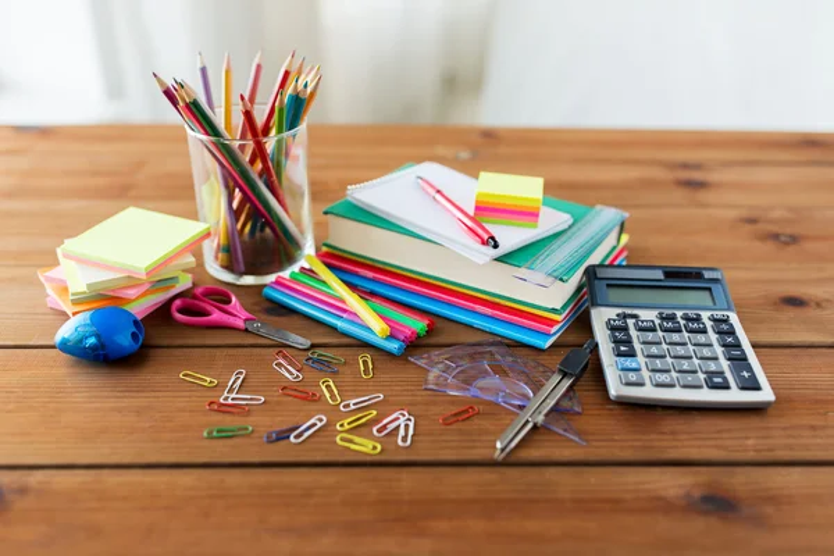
Prompt: Tell me if the glass cup seen at [252, 203] is nearer to the camera than 120 centimetres.
Response: yep

Prompt: Not the pixel distance, the real one: how far is the pink scissors seen at [227, 316] from the glass cup seen at [252, 203]? Reply in plain English.
Response: Roughly 8.6 centimetres in a straight line.

Prompt: Taking depth into account, what's the distance between the yellow sticky note seen at [135, 241] and the calculator seen at [673, 338]? Reply in plain English.
Response: approx 38.8 centimetres

Prompt: Does the gap between the lens and the bundle of colored pencils seen at [250, 164] exceed 50 centimetres?
Response: yep

